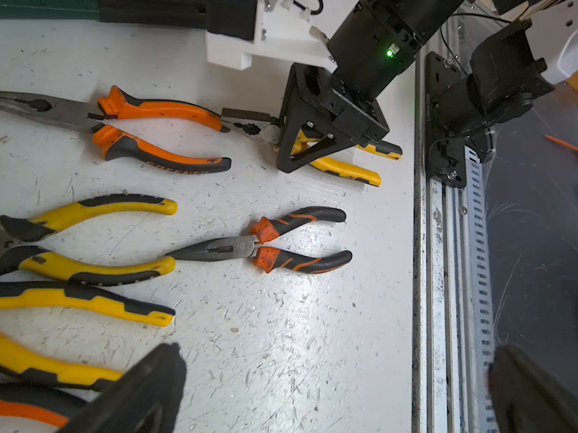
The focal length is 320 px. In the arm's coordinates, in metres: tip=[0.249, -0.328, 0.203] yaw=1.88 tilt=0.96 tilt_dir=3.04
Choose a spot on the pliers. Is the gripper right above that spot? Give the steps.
Pliers: pixel (54, 111)
Spot straight below the gripper: (215, 331)
Offset right in the picture: about -0.127 m
Offset up in the picture: about 0.131 m
Picture right, in the arm's axes = (cos(yaw), sin(yaw)) = (cos(1.88), sin(1.88)) = (-0.304, 0.953)
Picture up, in the arm's axes = (-sin(yaw), cos(yaw)) = (-0.953, -0.304)
Move = offset right * picture right + offset up * picture up = -0.127 * (-0.304, 0.953) + 0.131 * (-0.953, -0.304) = (-0.086, -0.161) m
Target = tip + move = (0.249, -0.328) + (-0.086, -0.161) = (0.163, -0.489) m
Length of the move = sqrt((-0.086)^2 + (-0.161)^2) = 0.183 m
Lined up (within 0.02 m)? 0.183 >= 0.02, so no
